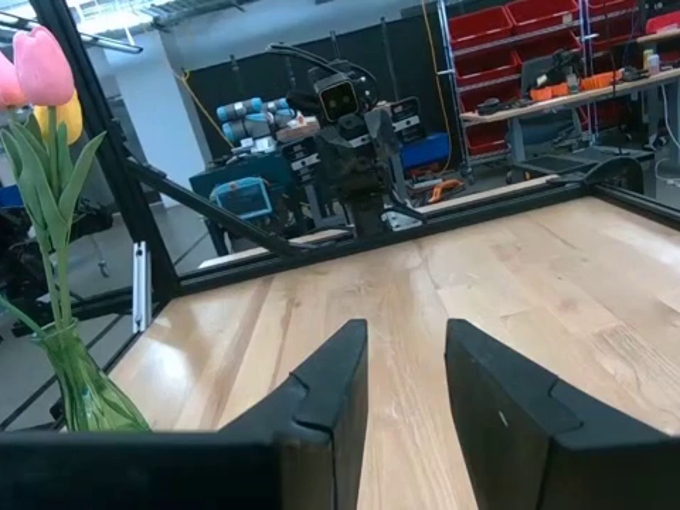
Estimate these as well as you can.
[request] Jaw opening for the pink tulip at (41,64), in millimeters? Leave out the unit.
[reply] 33
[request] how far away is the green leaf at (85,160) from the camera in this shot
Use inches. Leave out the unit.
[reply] 13.6
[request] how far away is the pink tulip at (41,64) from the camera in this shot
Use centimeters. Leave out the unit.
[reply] 30.8
